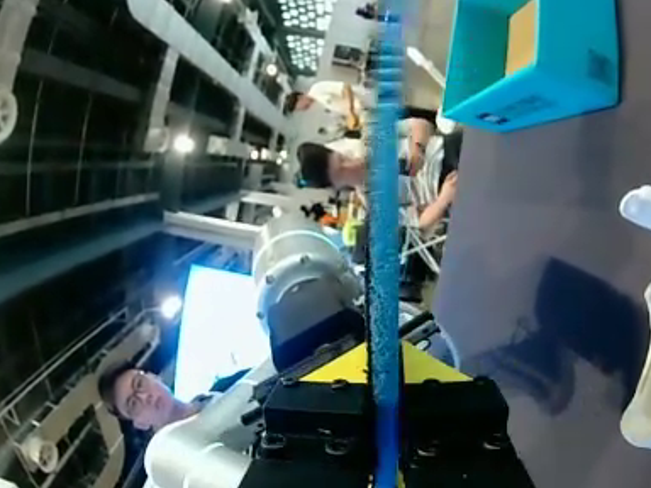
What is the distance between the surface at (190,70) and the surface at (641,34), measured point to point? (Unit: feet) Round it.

26

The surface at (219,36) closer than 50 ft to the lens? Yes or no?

Yes.

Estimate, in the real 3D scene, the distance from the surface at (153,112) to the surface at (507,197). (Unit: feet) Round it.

23

